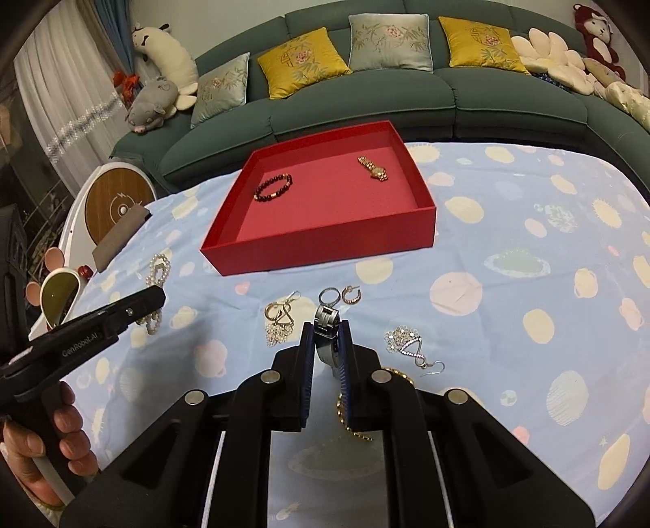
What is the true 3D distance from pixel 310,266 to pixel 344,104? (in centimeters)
about 77.7 cm
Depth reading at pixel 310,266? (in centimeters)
about 25.7 cm
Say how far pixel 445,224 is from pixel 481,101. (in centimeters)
about 77.7 cm
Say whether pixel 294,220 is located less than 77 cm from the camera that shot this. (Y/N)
Y
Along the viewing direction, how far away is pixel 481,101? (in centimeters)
about 61.7 cm
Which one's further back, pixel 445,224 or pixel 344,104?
pixel 344,104
